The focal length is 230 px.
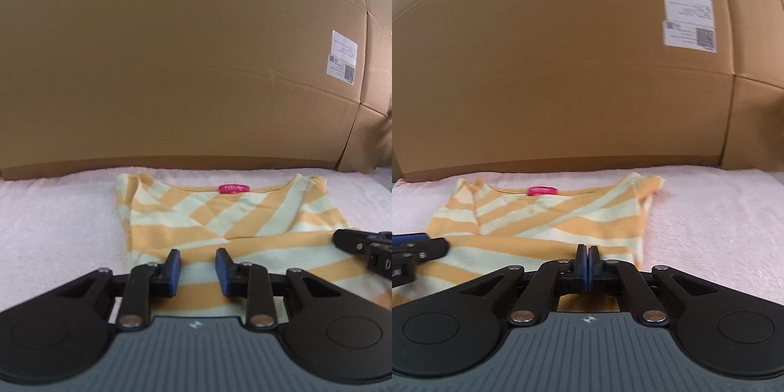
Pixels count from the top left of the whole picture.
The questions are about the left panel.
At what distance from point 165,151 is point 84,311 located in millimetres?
294

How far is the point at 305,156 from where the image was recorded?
38.8 cm

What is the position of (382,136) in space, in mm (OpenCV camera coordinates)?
(464, -153, 401)

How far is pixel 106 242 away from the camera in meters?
0.202

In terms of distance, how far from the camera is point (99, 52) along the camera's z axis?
226 millimetres

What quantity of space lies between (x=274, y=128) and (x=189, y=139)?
14.2 centimetres

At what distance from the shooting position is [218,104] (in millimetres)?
302

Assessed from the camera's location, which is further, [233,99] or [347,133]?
[347,133]

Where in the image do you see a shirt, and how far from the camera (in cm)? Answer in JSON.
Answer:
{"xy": [221, 223], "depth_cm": 23.6}

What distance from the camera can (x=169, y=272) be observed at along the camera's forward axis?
0.097 metres

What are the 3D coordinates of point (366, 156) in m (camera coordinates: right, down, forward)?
(0.412, -0.099, 0.421)

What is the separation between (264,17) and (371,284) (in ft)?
1.128

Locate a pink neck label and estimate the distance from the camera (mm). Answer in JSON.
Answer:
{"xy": [235, 189], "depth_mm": 285}

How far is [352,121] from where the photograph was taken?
1.164 feet

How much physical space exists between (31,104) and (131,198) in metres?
0.210

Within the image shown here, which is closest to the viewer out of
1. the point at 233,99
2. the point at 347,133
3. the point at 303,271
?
the point at 303,271

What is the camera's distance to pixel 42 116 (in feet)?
0.825

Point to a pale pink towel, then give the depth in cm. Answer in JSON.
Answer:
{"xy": [40, 235], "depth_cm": 19.8}

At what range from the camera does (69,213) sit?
23.6 cm

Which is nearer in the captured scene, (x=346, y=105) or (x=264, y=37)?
(x=264, y=37)
